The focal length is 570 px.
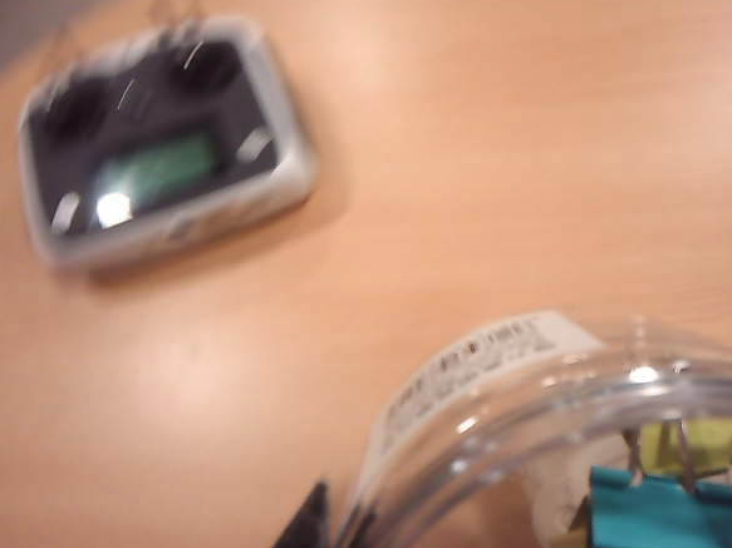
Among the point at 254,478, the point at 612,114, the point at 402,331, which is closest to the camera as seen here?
the point at 254,478

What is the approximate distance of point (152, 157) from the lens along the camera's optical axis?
0.349m

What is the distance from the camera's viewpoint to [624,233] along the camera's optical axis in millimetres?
307

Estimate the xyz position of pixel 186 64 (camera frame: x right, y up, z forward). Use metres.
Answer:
(-0.115, 0.135, 0.374)

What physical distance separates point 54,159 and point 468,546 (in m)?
0.326

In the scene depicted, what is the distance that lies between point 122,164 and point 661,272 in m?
0.312

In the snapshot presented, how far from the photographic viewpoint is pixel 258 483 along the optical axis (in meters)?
0.283

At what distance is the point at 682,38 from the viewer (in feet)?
1.196

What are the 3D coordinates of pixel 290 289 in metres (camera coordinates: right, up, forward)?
(-0.044, -0.009, 0.337)

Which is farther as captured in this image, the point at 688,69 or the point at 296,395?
the point at 688,69

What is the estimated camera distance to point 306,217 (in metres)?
0.361

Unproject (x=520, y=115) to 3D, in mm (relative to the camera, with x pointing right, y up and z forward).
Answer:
(99, 102, 364)

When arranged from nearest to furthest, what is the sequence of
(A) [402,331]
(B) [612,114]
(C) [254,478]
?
1. (C) [254,478]
2. (A) [402,331]
3. (B) [612,114]

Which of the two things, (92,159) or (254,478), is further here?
(92,159)

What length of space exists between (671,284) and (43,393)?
350mm

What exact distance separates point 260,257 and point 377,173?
0.092 meters

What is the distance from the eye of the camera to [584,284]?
298mm

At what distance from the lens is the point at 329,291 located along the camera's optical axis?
0.330 metres

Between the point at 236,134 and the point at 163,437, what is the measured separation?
0.579 ft

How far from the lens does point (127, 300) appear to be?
35.8 centimetres

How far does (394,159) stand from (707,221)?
18.4 centimetres

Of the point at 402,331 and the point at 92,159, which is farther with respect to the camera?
the point at 92,159

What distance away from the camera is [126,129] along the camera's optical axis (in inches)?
14.21
